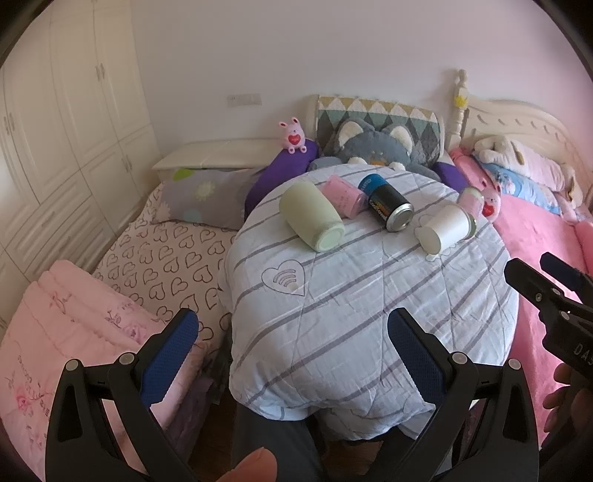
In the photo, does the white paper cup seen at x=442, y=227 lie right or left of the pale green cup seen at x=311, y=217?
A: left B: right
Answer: B
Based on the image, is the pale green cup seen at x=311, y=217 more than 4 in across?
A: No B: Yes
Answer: A
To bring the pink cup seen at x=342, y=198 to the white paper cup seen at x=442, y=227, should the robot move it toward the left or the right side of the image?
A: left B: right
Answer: B
